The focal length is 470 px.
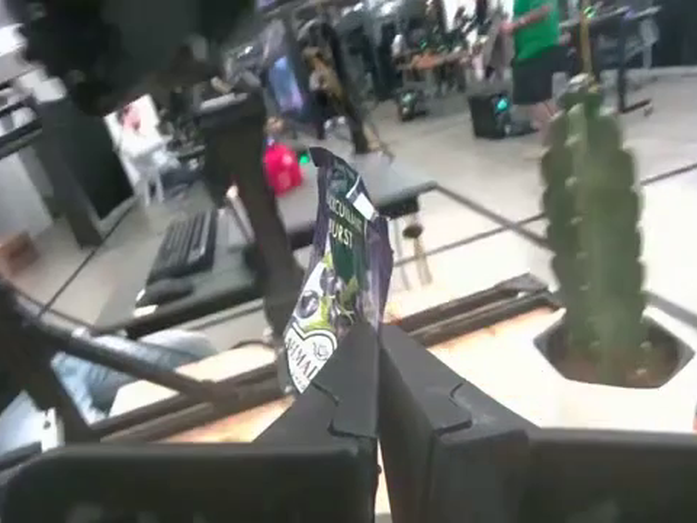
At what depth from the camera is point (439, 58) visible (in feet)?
18.050

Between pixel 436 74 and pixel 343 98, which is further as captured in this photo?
pixel 436 74

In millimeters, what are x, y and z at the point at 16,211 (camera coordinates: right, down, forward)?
(-3103, -469, 4233)

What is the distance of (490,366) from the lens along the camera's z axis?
651mm

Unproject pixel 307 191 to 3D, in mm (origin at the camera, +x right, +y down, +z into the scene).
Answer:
(-105, -176, 1176)

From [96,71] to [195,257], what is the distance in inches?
36.56

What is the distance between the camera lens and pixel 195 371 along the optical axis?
31.88 inches

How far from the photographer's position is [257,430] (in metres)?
0.645

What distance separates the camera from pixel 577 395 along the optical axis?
0.396 meters

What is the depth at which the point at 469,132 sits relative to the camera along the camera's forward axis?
5415 mm

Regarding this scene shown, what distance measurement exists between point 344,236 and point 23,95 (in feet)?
0.500

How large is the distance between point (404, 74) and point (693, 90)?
2.960m

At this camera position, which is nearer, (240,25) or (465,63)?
(240,25)

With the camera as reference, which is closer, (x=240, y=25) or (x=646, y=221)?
(x=240, y=25)

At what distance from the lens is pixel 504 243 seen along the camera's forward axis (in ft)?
9.384

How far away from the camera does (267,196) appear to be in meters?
0.601

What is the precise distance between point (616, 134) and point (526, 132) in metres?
4.973

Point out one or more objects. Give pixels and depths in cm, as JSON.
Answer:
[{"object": "dark tea packet", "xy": [340, 269], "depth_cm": 13.4}]
